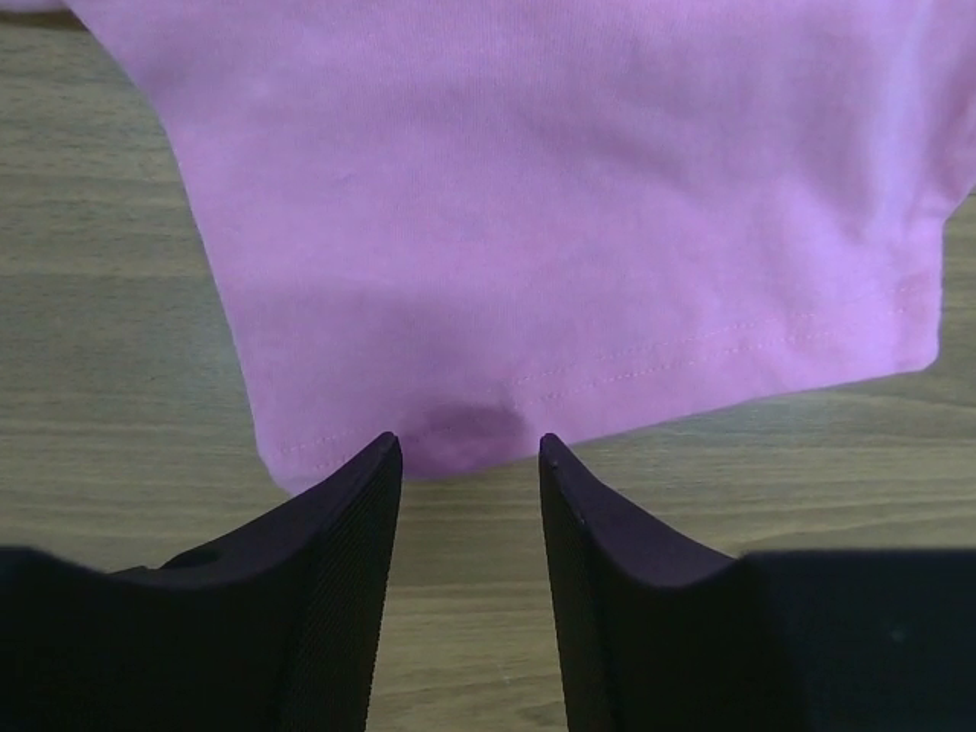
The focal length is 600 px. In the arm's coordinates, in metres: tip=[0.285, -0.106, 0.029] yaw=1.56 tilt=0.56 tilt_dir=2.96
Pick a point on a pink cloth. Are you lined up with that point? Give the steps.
Pink cloth: pixel (496, 221)
Where the gripper would land: (462, 422)
Gap right in the picture ≈ 0.009 m
Gap up in the picture ≈ 0.054 m
Picture right, in the arm's axes = (cos(yaw), sin(yaw)) = (cos(1.56), sin(1.56)) = (0.011, 1.000)
Picture up, in the arm's axes = (-sin(yaw), cos(yaw)) = (-1.000, 0.011)
Move = gap right × picture right + gap up × picture up = 0.009 × (0.011, 1.000) + 0.054 × (-1.000, 0.011) = (-0.054, 0.010) m
Target = tip + move = (0.285, -0.106) + (-0.054, 0.010) = (0.231, -0.096) m
Distance to move = √((-0.054)² + 0.010²) = 0.055 m
Lined up (within 0.02 m)? 0.055 ≥ 0.02, so no
